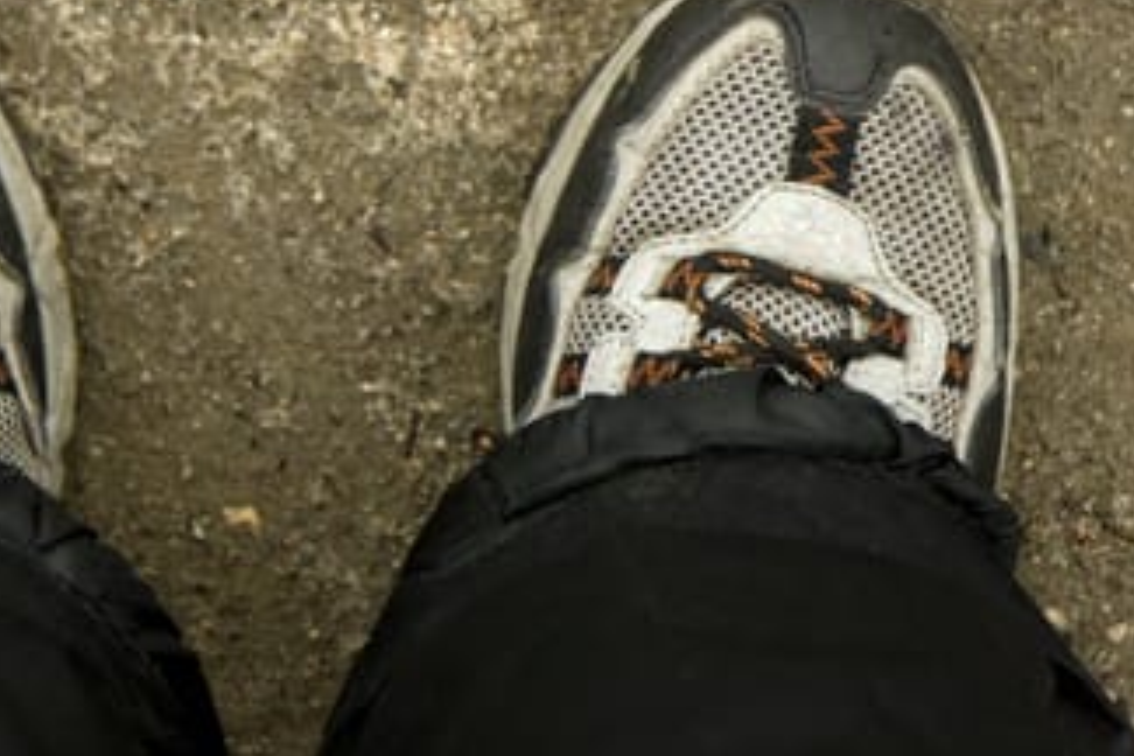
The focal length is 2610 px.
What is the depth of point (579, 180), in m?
0.59
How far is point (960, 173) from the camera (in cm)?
58.9
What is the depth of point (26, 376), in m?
0.59
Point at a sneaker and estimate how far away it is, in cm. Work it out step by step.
Position in the image: (771, 211)
Edges: (526, 225), (1009, 204)
Apparent span = √((1009 - 526)² + (225 - 204)²) = 483 px
Actual span ≈ 10.9 cm
Distance = focal length · actual span / apparent span = 2610 · 10.9 / 483 = 58.9 cm
